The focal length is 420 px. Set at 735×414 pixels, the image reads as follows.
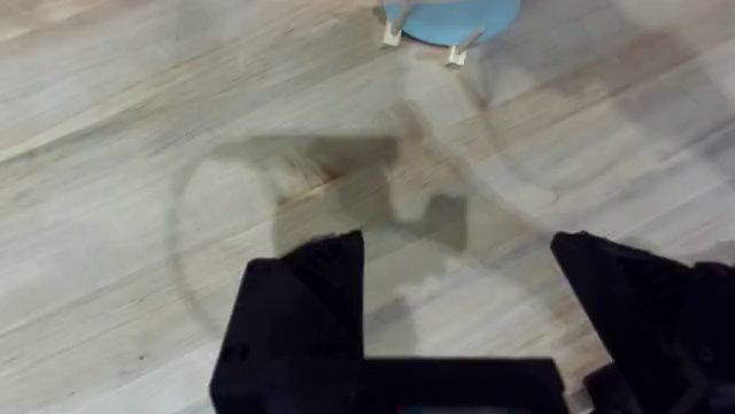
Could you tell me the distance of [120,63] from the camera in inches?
14.97

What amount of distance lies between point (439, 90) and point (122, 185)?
31.9 centimetres

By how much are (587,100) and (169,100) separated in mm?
428

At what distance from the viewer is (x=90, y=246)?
1.262ft

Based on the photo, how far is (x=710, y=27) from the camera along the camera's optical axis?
471 millimetres

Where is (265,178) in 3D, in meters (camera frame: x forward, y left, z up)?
(0.405, 0.095, 0.031)

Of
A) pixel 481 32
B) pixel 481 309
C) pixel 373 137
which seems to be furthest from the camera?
pixel 481 309

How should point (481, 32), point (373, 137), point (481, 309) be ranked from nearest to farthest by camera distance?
point (481, 32), point (373, 137), point (481, 309)

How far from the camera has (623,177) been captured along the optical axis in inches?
18.27

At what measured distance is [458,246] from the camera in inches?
17.30

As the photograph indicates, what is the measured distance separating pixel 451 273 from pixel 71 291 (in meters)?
0.366

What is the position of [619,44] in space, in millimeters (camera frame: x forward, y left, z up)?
(455, -278, 181)

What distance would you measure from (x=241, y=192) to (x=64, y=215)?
15.8cm

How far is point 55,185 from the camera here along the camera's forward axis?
37.8 cm

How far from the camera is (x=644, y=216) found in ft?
1.545

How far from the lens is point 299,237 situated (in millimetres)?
413

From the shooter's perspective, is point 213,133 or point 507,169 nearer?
point 213,133

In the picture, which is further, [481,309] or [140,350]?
[481,309]

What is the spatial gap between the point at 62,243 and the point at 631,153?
58.5cm

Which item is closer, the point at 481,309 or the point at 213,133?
the point at 213,133

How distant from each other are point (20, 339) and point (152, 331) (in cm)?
11.3

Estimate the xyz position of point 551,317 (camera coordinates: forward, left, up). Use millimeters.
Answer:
(460, -206, -117)

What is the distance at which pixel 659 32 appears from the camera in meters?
0.461
